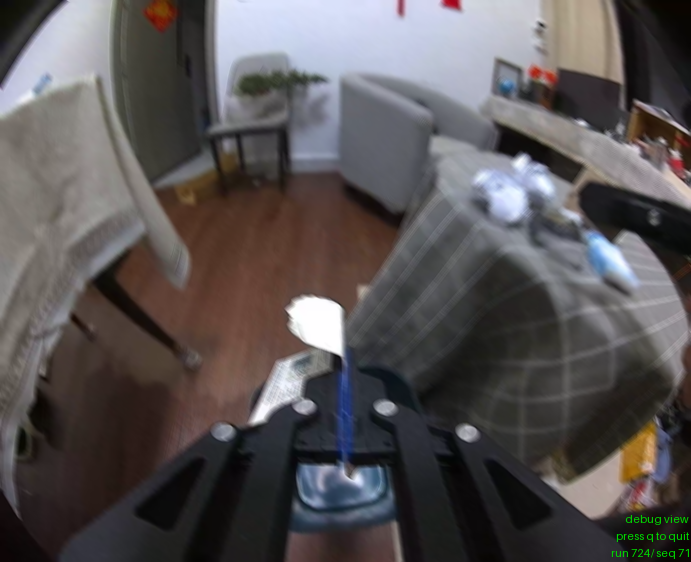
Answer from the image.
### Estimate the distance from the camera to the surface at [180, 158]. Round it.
Close to 1.9 metres.

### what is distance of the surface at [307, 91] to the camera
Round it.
That's 1.3 metres.

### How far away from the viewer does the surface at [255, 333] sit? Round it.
About 0.7 metres from the camera.

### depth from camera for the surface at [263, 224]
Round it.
The camera is 1.2 metres from the surface at [263, 224].

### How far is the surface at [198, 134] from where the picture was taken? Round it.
Close to 2.1 metres.

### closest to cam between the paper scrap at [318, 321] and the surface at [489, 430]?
The paper scrap at [318, 321] is in front.

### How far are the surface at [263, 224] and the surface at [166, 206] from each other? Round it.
Straight line: 0.8 metres.

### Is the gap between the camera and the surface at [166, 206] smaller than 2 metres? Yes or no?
Yes.

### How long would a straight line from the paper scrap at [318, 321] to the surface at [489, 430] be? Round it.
Best guess: 0.2 metres.

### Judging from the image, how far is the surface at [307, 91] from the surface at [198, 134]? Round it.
That's roughly 1.6 metres.

